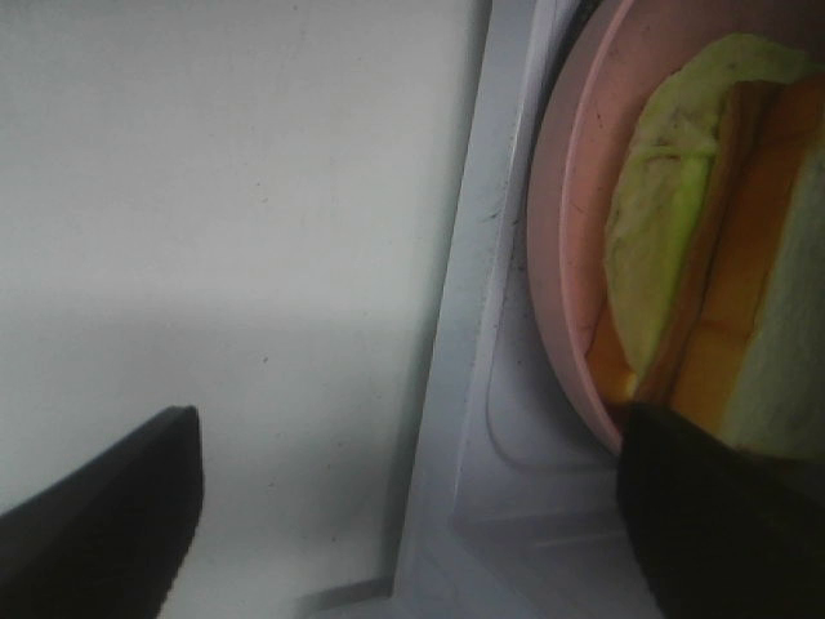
Starting from the current fingertip position, how should the arm move in the gripper frame to reach the salmon-pink round plate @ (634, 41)? Use mm. Count right and down and forward as positive.

83, -70, 145

